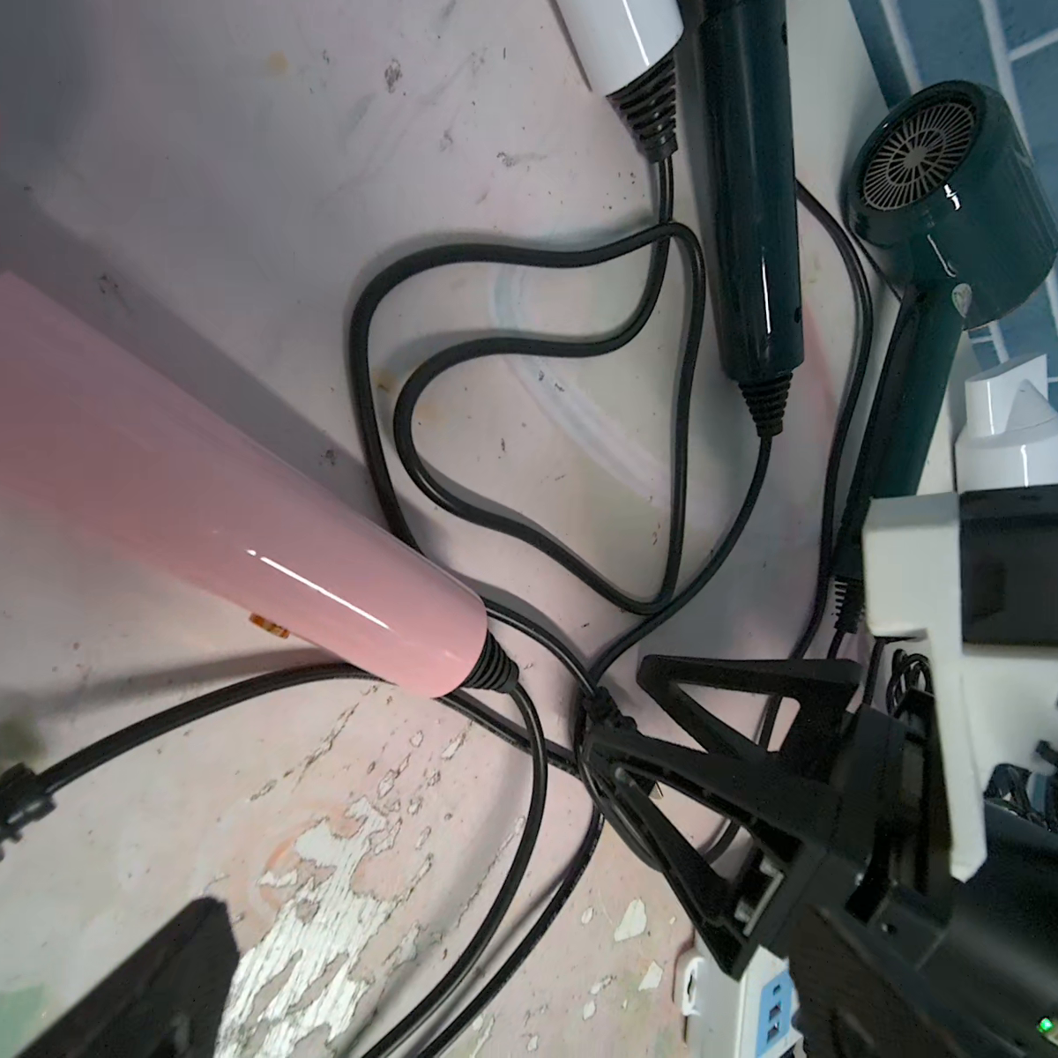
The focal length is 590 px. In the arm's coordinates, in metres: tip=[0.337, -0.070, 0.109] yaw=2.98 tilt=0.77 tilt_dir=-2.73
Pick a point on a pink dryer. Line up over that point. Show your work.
Pink dryer: pixel (201, 512)
Going straight down, the gripper lands at: (305, 736)
Gap right in the image ≈ -0.031 m
Gap up in the image ≈ 0.059 m
Image right, in the arm's axes = (cos(yaw), sin(yaw)) = (cos(2.98), sin(2.98)) = (-0.987, 0.161)
Image up, in the arm's axes = (-sin(yaw), cos(yaw)) = (-0.161, -0.987)
Move = gap right × image right + gap up × image up = -0.031 × (-0.987, 0.161) + 0.059 × (-0.161, -0.987) = (0.021, -0.063) m
New position = tip + move = (0.337, -0.070) + (0.021, -0.063) = (0.358, -0.133) m
Length of the move = √(0.021² + (-0.063)²) = 0.066 m
Lined up already (within 0.02 m)? 0.066 ≥ 0.02, so no
